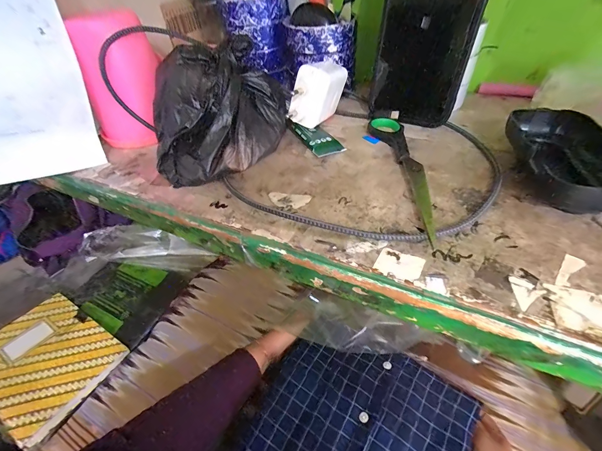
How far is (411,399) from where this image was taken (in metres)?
0.391

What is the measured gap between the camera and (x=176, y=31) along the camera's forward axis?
341mm

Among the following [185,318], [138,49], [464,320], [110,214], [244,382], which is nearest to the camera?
[464,320]

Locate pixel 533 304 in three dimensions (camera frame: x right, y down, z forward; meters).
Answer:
(0.109, 0.037, 0.133)

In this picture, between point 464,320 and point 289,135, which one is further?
point 289,135

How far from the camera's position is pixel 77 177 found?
0.251 metres

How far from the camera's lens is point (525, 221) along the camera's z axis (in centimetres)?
17.2

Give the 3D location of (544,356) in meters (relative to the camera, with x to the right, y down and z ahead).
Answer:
(0.108, 0.058, 0.127)

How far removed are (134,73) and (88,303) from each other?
0.714 meters

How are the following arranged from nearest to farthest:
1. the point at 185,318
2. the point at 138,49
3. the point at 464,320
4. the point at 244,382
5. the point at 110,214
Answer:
the point at 464,320 → the point at 138,49 → the point at 244,382 → the point at 185,318 → the point at 110,214

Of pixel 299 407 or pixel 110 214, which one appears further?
pixel 110 214

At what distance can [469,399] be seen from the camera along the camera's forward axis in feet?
1.289

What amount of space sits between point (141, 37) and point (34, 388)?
2.334ft

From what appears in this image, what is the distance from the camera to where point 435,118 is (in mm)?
262

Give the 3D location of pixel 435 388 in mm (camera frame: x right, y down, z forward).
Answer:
(190, 231, 403)

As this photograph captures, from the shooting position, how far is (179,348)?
618 mm

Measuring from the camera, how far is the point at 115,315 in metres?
0.731

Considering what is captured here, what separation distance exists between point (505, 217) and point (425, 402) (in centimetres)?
33.3

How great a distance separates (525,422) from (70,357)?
0.892 m

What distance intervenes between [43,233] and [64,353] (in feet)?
1.427

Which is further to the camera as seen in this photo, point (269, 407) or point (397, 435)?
point (269, 407)

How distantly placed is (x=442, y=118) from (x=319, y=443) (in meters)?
0.406

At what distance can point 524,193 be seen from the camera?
190 mm
